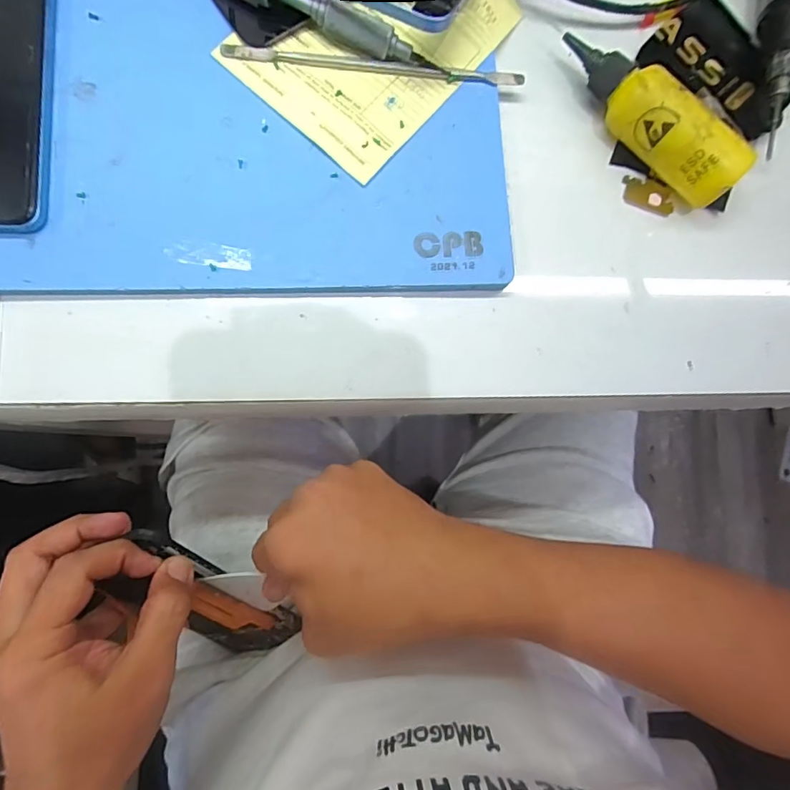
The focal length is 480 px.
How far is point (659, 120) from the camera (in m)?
0.252
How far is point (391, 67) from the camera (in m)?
0.257
